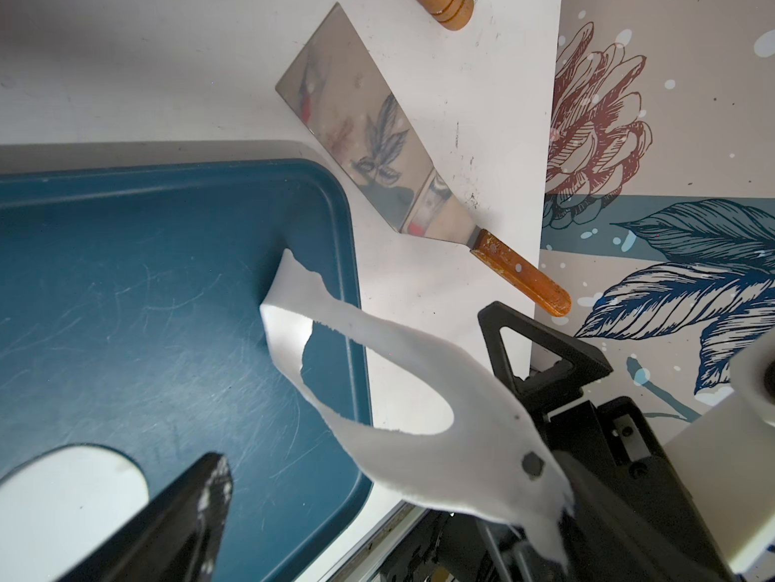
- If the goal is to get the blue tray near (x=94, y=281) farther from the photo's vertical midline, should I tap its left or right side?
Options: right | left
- right
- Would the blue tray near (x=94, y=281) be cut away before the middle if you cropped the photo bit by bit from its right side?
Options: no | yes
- no
